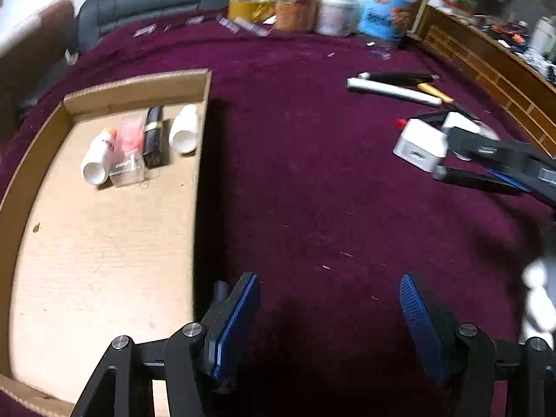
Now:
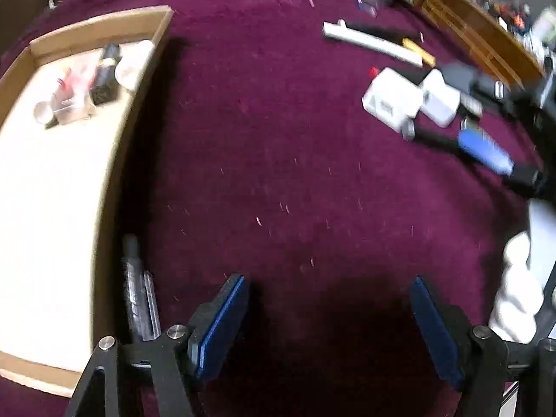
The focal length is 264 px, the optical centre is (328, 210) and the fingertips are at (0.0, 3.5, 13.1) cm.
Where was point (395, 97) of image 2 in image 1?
[424, 144]
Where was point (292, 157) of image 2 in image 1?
[342, 208]
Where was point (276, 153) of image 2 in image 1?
[328, 205]
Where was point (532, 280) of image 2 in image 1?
[548, 301]
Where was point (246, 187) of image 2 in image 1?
[307, 239]
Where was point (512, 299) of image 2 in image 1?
[531, 319]
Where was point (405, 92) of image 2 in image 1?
[432, 138]
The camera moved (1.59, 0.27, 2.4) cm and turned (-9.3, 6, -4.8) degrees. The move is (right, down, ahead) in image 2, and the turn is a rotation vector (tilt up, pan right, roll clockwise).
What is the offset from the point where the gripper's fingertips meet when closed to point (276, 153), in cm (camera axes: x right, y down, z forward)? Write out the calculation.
Match in image 1: (328, 205)
Lens distortion: too large to triangulate
Estimated depth: about 17.0 cm
Right of the camera = (x - centre x) * depth / focal length = (276 - 328) * 17.0 / 264 = -3.3 cm
Down from the camera = (y - centre y) * depth / focal length = (153 - 210) * 17.0 / 264 = -3.7 cm
Offset = (right, down, depth) - fingertips = (-3.3, -3.7, 17.0) - (0.0, 3.5, 13.1) = (-3.3, -7.2, 3.9) cm
Between the fingers? no
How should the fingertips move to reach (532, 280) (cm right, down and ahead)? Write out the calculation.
Match in image 1: (548, 301)
Lens distortion: too large to triangulate
Estimated depth: about 12.3 cm
Right of the camera: about 12.7 cm
Down from the camera: about 4.3 cm
Offset = (right, down, depth) - fingertips = (12.7, 4.3, 12.3) - (0.0, 3.5, 13.1) = (12.7, 0.8, -0.8) cm
Between the fingers? no
